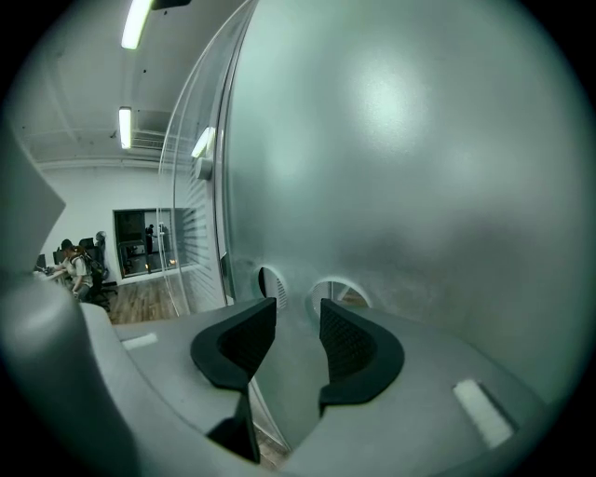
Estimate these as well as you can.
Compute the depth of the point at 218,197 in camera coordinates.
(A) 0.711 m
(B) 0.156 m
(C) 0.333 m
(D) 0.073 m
B

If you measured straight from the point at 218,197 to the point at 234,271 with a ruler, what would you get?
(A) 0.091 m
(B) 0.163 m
A

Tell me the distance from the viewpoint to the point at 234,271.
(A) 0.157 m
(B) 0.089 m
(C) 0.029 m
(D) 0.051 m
A

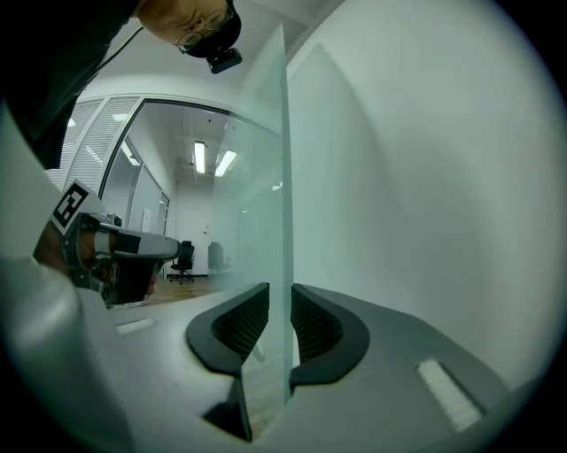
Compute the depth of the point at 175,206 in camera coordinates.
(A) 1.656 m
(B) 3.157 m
B

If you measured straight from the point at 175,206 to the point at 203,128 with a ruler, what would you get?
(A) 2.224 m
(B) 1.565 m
A

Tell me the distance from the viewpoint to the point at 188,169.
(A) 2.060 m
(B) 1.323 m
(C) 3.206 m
C

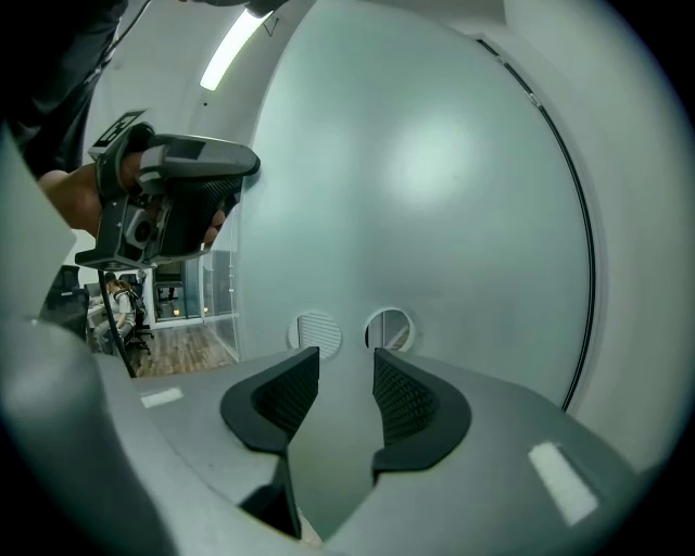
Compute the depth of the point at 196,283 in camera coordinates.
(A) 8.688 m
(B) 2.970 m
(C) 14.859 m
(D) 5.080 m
B

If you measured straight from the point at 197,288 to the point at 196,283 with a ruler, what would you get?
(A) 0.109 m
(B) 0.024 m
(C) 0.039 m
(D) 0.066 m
A

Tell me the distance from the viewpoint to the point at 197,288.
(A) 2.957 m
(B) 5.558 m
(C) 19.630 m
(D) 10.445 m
A

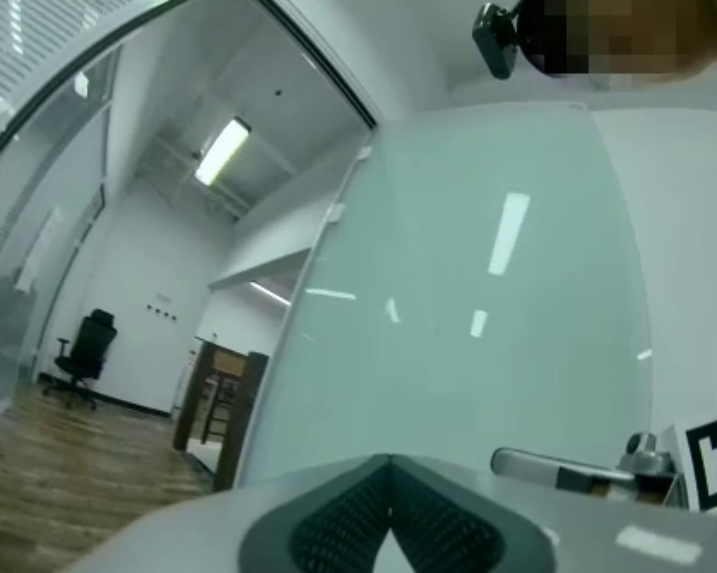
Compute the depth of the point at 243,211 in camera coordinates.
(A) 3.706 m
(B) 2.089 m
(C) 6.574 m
A

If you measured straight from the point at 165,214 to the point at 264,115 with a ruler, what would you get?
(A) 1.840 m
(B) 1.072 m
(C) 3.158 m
A

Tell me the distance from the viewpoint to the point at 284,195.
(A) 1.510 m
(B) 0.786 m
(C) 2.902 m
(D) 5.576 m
C

